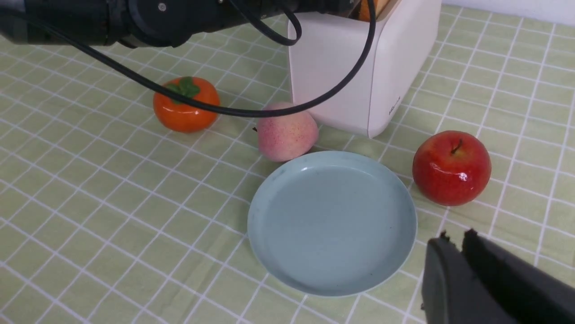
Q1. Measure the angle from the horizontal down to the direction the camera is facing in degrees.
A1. 49

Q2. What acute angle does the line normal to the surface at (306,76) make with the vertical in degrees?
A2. 88

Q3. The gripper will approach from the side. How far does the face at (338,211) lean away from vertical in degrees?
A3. 88

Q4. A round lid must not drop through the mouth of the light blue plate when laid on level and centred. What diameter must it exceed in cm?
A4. 16.7

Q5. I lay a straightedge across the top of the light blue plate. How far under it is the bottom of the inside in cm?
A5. 1.5

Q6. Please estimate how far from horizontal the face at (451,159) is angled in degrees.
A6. 16

